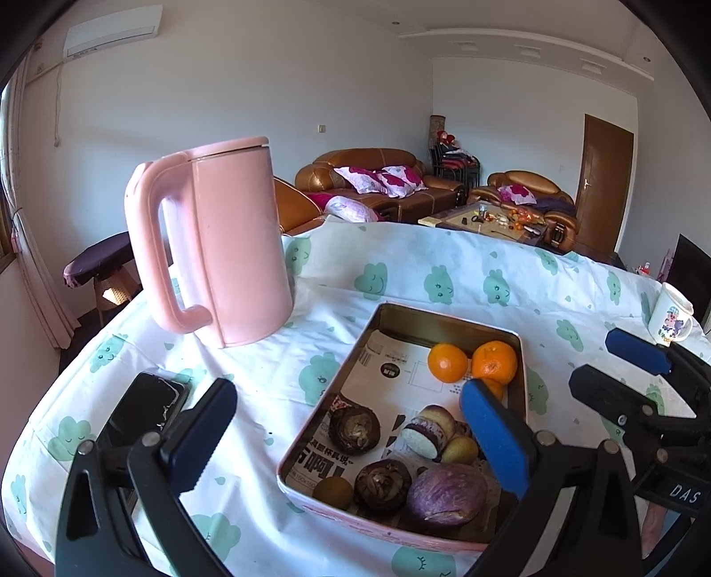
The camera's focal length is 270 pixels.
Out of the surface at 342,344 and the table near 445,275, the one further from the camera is the table near 445,275.
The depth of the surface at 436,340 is 279 mm.
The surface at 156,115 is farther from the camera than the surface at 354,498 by 1139 mm.
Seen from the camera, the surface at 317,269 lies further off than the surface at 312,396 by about 159 mm.
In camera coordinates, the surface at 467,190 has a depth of 3518 mm.
